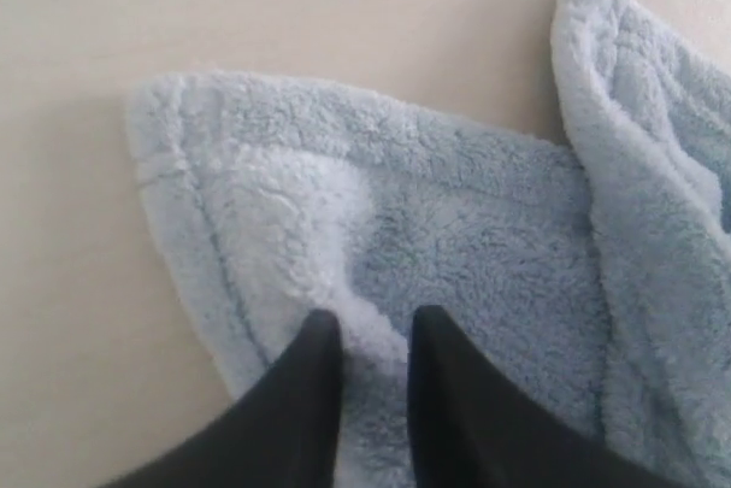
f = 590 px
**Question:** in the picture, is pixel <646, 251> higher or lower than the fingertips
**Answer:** Pixel <646, 251> is higher in the picture.

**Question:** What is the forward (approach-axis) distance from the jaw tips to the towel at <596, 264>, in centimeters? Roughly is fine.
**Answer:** Roughly 5 cm ahead of the tips.

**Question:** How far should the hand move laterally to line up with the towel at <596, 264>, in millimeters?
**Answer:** About 59 mm to the right, I think.

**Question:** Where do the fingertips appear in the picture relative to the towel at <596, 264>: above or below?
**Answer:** In the picture, the fingertips are below the towel at <596, 264>.

